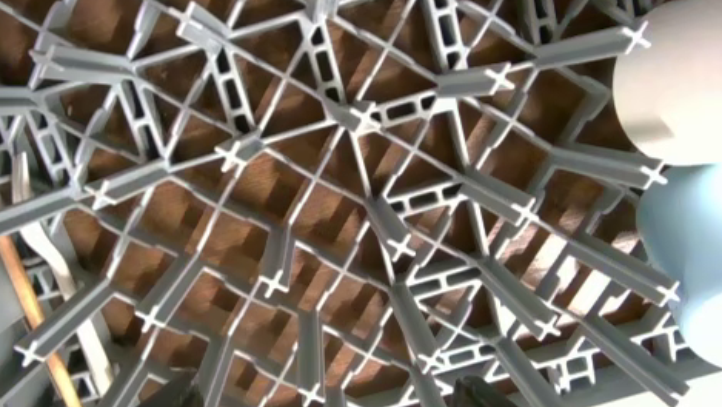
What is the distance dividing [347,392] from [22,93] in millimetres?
248

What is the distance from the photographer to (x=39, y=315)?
10.65 inches

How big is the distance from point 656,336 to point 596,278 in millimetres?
51

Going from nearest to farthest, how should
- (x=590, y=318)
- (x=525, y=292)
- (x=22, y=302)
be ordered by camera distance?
(x=525, y=292)
(x=22, y=302)
(x=590, y=318)

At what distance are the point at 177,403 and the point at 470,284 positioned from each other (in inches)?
9.16

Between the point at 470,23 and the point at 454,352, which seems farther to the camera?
the point at 454,352

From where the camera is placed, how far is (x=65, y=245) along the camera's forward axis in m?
0.271

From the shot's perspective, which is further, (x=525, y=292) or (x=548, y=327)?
(x=525, y=292)

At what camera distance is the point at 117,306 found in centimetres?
29.0

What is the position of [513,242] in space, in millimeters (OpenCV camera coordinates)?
(91, 24, 306)

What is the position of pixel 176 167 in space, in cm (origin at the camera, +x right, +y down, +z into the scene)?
(-9.8, -1.9, 25.9)

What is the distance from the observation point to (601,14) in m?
0.273

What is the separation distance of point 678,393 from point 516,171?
0.134 metres

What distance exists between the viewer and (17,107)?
0.234 meters

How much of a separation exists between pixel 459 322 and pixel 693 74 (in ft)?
0.530

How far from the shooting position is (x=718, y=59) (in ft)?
0.657

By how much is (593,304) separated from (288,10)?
0.802ft

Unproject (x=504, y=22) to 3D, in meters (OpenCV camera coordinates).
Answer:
(0.070, -0.089, 0.253)

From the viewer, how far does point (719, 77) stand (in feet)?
0.659

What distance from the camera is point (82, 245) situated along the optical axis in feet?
0.917

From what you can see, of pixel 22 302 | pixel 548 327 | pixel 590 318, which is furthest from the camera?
pixel 590 318

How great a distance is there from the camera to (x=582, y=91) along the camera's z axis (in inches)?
11.27

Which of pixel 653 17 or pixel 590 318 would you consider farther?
pixel 590 318
